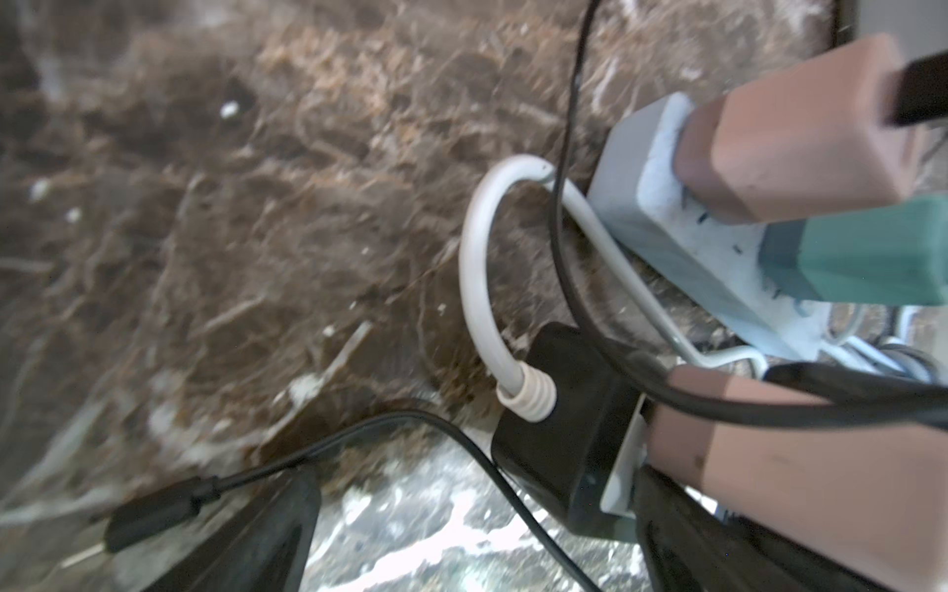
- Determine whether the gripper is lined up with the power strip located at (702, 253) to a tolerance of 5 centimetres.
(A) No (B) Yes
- A
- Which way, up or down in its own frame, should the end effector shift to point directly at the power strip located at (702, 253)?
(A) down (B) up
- B
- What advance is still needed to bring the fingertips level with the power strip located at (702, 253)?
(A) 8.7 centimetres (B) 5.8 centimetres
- B
